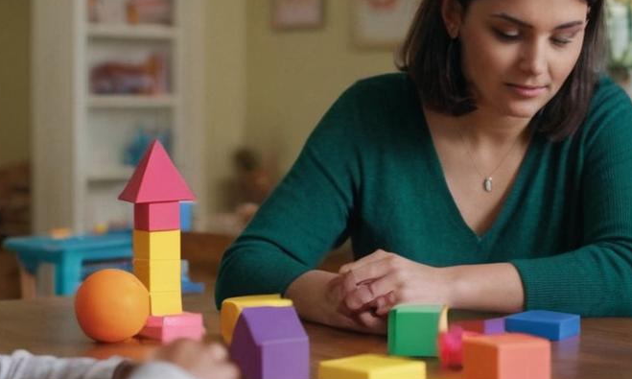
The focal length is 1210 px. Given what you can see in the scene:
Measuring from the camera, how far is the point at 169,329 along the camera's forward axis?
61.3 inches

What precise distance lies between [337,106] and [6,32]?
17.9 ft

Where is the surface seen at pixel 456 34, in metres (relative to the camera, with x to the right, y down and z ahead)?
(0.24, -0.26, 2.06)

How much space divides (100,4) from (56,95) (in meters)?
0.49

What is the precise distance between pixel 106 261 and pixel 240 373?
2.52 meters

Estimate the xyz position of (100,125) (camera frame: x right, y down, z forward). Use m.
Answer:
(-1.07, -0.32, 5.97)

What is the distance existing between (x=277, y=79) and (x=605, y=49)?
4.15 metres

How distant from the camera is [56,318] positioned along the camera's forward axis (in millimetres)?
1733

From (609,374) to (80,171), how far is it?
4703 millimetres

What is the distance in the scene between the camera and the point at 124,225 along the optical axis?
5.33m

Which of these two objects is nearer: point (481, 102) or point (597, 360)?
point (597, 360)

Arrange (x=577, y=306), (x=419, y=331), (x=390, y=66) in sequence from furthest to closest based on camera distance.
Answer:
1. (x=390, y=66)
2. (x=577, y=306)
3. (x=419, y=331)

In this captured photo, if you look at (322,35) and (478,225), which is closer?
(478,225)

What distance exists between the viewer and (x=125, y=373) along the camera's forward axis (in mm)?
1046

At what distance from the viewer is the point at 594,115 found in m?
2.02

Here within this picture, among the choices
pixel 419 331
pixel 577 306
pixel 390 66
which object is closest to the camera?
pixel 419 331

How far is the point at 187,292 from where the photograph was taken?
2.16 metres

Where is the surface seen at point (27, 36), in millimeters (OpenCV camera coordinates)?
(-1684, -890, 7029)

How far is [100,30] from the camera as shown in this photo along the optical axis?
5.77m

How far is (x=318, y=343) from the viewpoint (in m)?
1.54

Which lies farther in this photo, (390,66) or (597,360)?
(390,66)

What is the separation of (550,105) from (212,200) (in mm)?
4418

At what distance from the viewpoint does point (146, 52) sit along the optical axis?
614cm
